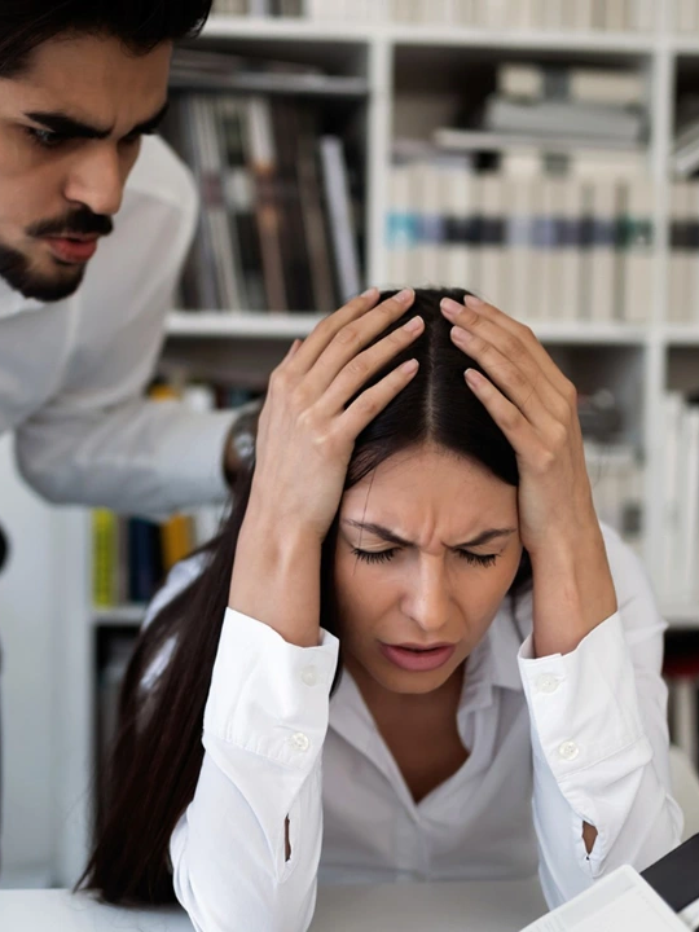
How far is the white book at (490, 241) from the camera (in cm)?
213.9
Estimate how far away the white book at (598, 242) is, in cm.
214.6
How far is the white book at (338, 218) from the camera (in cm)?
216.6
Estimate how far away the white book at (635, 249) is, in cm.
214.5
